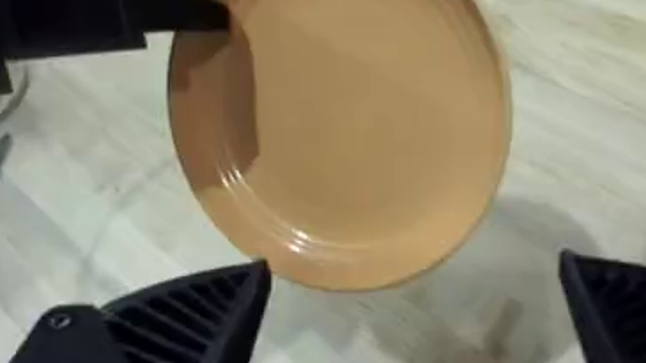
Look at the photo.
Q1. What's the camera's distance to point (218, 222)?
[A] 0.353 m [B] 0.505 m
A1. A

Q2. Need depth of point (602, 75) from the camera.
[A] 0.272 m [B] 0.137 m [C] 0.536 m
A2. C

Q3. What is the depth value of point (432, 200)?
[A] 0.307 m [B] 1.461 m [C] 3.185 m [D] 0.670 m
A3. A

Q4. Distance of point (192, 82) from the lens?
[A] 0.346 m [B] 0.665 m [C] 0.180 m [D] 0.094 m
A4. A

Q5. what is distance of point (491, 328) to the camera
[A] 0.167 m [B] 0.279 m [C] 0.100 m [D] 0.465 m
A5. D

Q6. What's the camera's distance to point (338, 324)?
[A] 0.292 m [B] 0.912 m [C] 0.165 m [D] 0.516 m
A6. D

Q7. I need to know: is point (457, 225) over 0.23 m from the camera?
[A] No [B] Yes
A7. B

